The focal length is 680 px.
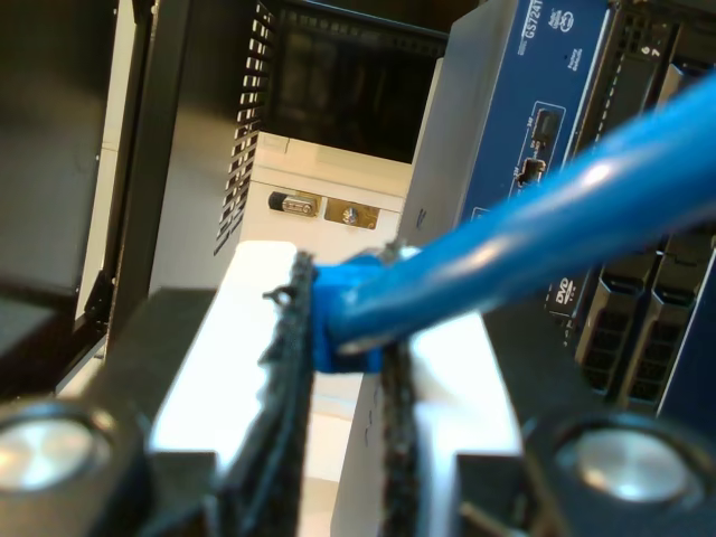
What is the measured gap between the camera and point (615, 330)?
35.8 centimetres

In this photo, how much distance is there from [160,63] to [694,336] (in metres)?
0.30

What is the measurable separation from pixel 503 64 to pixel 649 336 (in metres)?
0.16

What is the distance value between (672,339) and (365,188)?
2.56m

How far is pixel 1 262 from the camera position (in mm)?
665

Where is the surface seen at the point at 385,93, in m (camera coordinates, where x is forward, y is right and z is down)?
(2.711, 0.077, -0.685)

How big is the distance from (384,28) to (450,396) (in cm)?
97.9

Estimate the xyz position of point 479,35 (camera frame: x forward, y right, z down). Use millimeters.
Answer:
(407, 67, -137)

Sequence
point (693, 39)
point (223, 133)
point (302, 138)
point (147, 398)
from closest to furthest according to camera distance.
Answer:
point (147, 398)
point (693, 39)
point (223, 133)
point (302, 138)

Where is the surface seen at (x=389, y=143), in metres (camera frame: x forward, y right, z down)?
(2.764, 0.097, -0.496)

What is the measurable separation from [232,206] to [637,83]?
0.38m

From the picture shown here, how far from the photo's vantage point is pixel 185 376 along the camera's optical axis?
76 millimetres

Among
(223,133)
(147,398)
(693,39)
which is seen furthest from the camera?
(223,133)

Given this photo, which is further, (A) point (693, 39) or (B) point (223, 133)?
(B) point (223, 133)

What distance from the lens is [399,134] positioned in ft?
9.03

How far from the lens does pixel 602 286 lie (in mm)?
351

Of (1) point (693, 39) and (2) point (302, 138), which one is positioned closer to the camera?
(1) point (693, 39)

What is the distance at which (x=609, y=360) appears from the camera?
0.36m

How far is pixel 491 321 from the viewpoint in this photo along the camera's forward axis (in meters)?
0.09

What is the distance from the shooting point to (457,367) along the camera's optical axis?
3.11 inches

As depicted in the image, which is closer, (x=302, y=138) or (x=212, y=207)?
(x=212, y=207)

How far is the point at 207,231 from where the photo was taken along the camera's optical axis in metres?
0.50

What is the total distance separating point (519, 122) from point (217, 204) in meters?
0.26
